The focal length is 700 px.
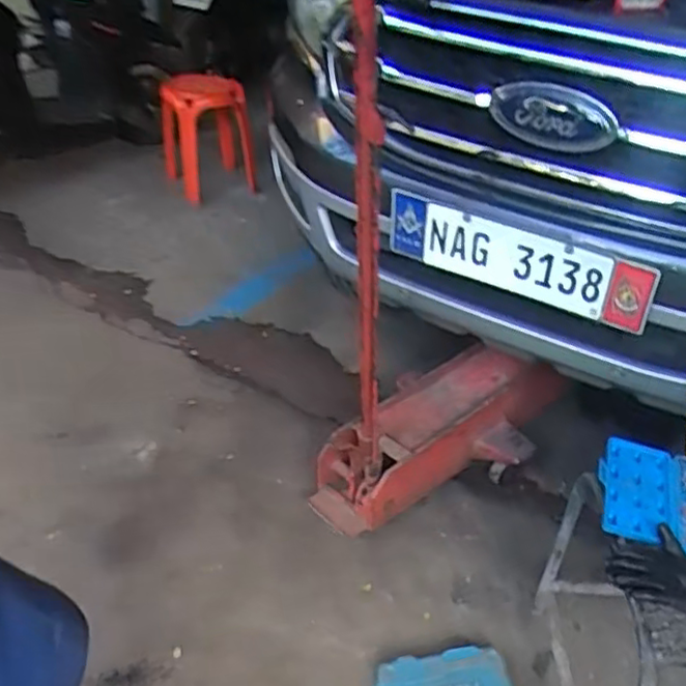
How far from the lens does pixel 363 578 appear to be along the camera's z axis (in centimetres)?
156.6

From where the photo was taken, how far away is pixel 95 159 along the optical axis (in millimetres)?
2527

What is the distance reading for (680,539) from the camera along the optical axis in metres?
1.04

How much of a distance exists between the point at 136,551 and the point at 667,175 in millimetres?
1384

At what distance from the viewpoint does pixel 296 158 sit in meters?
1.71

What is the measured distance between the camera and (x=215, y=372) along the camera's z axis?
6.863 feet

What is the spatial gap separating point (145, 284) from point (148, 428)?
0.66 meters

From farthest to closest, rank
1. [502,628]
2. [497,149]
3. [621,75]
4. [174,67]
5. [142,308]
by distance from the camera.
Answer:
1. [174,67]
2. [142,308]
3. [502,628]
4. [497,149]
5. [621,75]

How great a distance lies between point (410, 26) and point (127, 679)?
51.90 inches

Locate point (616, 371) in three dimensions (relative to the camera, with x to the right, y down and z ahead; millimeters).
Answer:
(522, 54, 1291)

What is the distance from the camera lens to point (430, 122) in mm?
1329

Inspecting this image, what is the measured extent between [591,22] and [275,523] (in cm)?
121.6

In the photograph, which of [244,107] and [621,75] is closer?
[621,75]

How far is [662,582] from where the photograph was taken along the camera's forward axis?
98.6 cm

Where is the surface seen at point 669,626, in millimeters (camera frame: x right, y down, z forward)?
(482, 418, 954)

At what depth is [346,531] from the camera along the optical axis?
160.4 centimetres

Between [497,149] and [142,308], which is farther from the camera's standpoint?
[142,308]

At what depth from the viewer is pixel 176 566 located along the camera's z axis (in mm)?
1625

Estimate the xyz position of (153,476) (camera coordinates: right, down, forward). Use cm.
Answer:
(-46.5, 33.4, 175.4)

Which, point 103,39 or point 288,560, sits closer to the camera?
point 288,560

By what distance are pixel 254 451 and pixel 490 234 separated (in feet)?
2.74

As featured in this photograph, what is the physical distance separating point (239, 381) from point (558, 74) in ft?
3.91

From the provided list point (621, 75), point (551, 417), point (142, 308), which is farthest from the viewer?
point (142, 308)
